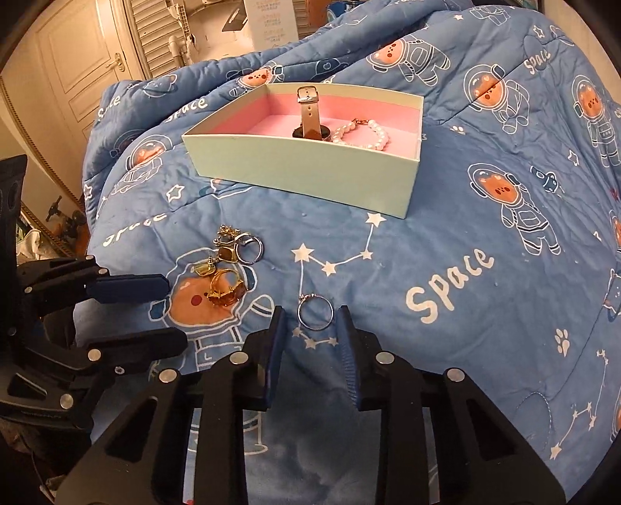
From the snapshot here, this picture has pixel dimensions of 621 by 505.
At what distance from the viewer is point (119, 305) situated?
13.0cm

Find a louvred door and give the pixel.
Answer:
(155, 35)

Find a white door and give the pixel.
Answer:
[78,58]

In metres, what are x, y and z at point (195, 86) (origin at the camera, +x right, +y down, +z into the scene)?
(-0.177, -0.253, 0.272)

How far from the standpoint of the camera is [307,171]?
0.16 meters

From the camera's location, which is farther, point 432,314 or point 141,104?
point 141,104

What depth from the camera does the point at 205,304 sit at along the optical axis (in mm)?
131

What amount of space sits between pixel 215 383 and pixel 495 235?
0.636 feet

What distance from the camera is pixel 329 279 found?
137 millimetres

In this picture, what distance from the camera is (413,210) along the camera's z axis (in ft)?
0.53

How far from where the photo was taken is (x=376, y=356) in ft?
0.25

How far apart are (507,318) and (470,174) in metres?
0.14

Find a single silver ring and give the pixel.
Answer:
(314, 311)

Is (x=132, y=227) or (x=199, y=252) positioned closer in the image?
(x=199, y=252)

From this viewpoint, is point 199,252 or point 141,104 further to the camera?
point 141,104

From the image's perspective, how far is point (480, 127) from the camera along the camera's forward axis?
222 mm

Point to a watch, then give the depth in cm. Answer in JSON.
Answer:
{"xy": [310, 116], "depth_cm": 19.7}

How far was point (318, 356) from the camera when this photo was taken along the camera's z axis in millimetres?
110

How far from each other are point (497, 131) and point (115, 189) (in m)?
0.50

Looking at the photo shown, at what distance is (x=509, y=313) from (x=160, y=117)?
47.0cm

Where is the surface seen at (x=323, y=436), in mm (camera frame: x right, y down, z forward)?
(6, 85, 85)

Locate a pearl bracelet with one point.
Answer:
(362,134)
